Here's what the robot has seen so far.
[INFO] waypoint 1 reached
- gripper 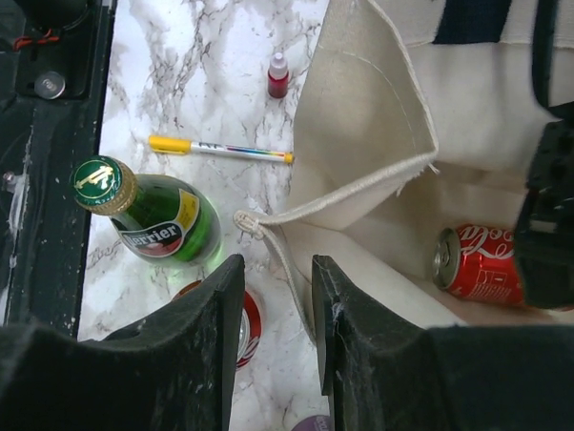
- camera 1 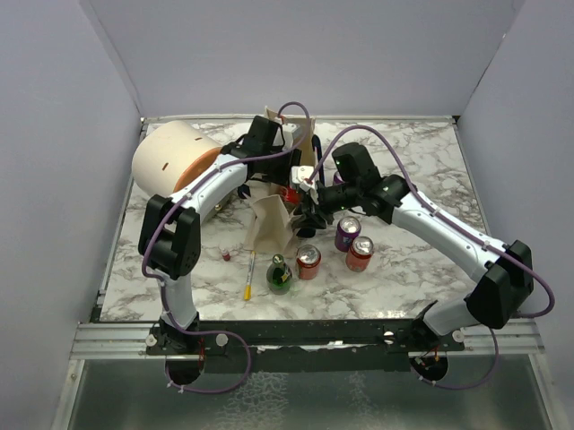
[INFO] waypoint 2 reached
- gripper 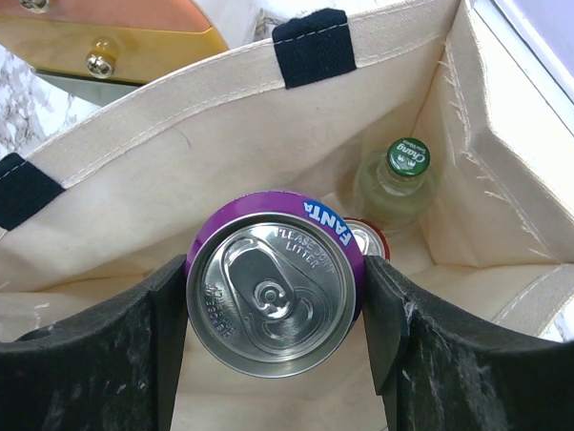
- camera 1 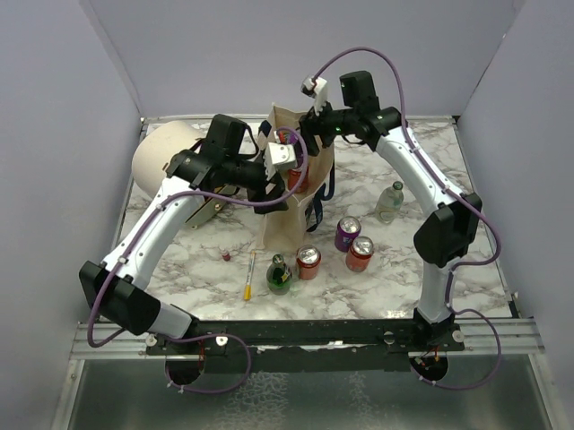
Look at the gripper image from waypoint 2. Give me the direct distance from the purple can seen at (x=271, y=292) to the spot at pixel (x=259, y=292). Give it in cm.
Estimated: 0.4 cm.
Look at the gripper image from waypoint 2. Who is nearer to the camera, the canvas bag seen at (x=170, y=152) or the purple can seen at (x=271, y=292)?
The purple can is nearer.
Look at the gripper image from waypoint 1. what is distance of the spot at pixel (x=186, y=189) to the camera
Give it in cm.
Around 26.5 cm.
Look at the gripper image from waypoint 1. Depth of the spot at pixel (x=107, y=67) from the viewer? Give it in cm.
Depth: 39.4 cm.
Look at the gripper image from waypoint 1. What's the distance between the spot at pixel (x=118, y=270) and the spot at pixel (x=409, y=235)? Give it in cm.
Close to 27.9 cm.
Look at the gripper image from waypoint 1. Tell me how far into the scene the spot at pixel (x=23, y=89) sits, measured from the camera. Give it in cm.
About 38.4 cm.
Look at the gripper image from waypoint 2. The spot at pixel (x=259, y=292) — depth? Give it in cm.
Roughly 12.0 cm from the viewpoint.
